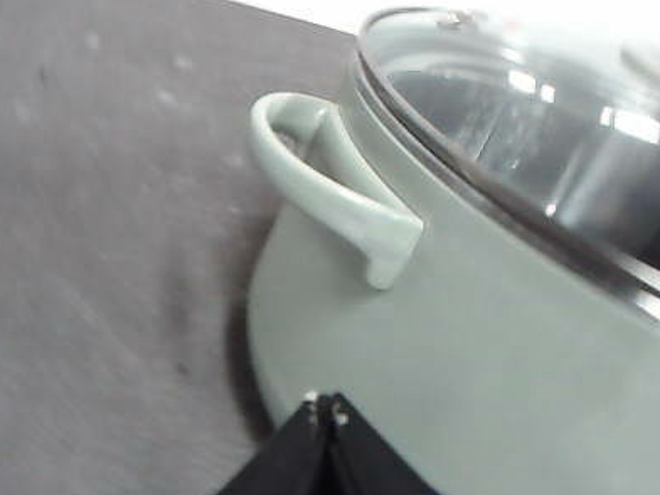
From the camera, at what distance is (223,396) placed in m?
0.301

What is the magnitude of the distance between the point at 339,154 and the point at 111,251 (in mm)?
157

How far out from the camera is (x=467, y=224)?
0.657 ft

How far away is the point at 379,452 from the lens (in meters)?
0.106

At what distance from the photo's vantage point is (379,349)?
0.746 ft

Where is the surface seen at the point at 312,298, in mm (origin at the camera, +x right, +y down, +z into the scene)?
(-6, 17, 252)

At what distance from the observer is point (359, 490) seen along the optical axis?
9.4 cm

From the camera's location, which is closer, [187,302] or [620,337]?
[620,337]

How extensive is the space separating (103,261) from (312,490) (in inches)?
10.35

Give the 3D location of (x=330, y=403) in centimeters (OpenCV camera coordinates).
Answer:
(0.0, 2.6, 12.6)

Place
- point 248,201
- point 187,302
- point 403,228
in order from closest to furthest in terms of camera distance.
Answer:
point 403,228 → point 187,302 → point 248,201

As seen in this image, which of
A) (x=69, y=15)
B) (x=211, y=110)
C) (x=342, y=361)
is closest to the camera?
(x=342, y=361)

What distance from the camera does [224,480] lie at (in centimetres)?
26.8

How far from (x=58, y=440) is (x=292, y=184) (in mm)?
126

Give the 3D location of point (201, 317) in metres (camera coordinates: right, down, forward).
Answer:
(-0.057, 0.031, 0.335)

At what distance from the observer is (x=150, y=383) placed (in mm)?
293

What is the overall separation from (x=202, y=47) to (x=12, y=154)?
0.248m

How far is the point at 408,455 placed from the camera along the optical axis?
0.741 feet

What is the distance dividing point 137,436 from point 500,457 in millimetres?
131

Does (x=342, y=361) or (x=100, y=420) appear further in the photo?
(x=100, y=420)

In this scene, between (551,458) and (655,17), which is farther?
(655,17)

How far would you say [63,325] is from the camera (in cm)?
30.2

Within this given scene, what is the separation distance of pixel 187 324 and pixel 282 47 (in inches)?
15.58
